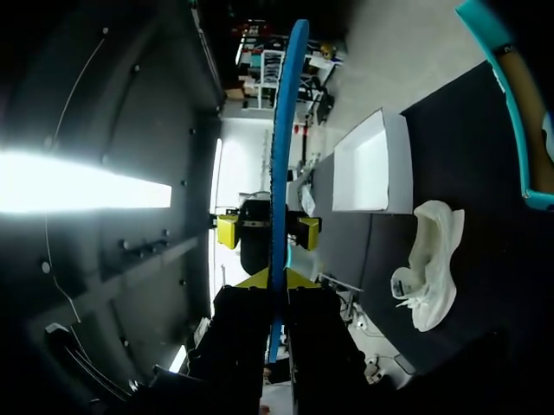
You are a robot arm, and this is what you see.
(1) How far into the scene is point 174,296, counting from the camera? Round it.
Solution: 3.8 meters
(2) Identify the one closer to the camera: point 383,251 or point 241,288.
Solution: point 241,288
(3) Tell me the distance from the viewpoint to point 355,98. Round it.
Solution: 2.2 meters
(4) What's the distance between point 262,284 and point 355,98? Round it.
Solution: 2.8 meters
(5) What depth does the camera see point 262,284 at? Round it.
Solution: 0.1 meters
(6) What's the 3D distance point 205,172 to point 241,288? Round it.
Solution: 5.2 meters
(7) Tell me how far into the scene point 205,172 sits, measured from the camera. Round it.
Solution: 4.8 meters
